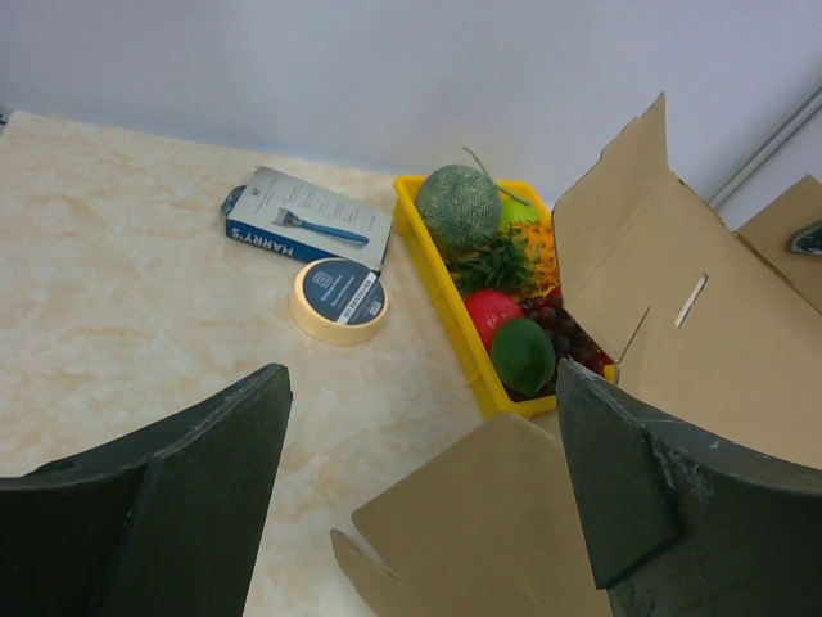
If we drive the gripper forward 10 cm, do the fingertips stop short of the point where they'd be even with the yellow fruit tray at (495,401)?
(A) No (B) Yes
(B) Yes
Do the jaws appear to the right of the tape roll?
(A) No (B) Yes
(B) Yes
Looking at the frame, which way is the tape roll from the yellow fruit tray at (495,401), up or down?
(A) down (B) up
(B) up
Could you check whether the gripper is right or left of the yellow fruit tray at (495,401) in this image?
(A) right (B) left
(B) left
